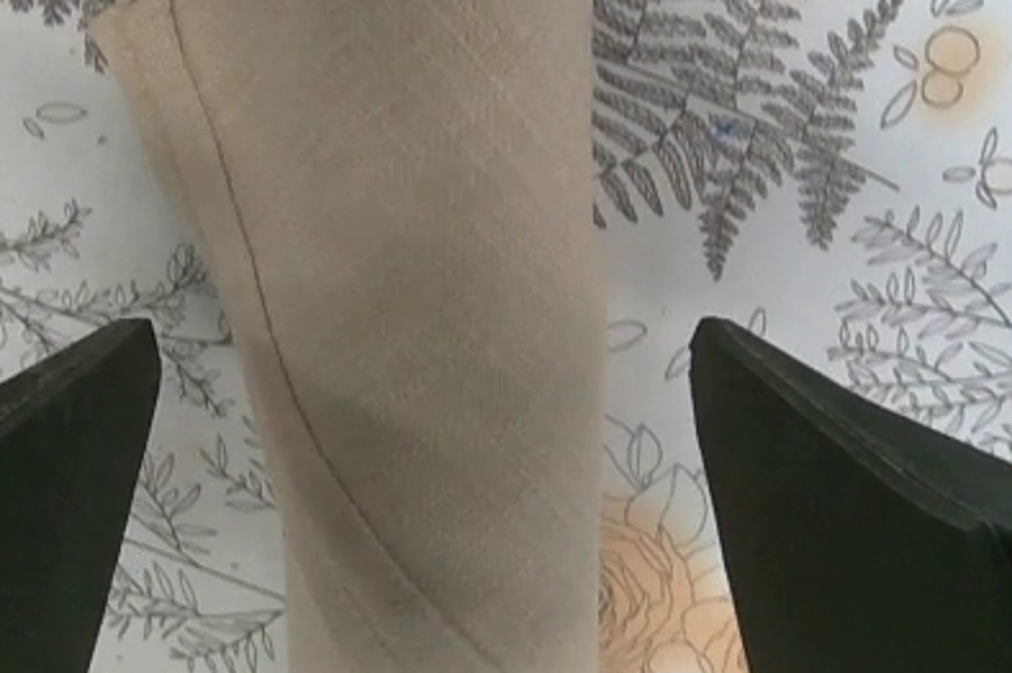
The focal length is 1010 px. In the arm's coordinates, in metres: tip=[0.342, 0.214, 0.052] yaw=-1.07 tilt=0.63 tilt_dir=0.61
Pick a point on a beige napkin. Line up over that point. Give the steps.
Beige napkin: at (345, 34)
Spot straight below the gripper: (420, 344)
Gap right in the image ≈ -0.010 m
Gap up in the image ≈ 0.045 m
Image right, in the arm's axes = (cos(yaw), sin(yaw)) = (cos(-1.07), sin(-1.07)) = (0.480, -0.877)
Image up, in the arm's axes = (-sin(yaw), cos(yaw)) = (0.877, 0.480)
Move = gap right * image right + gap up * image up = -0.010 * (0.480, -0.877) + 0.045 * (0.877, 0.480) = (0.035, 0.030) m
New position = tip + move = (0.342, 0.214) + (0.035, 0.030) = (0.377, 0.244) m
Length of the move = sqrt(0.035^2 + 0.030^2) = 0.046 m
Already lined up (within 0.02 m)? 0.046 >= 0.02, so no
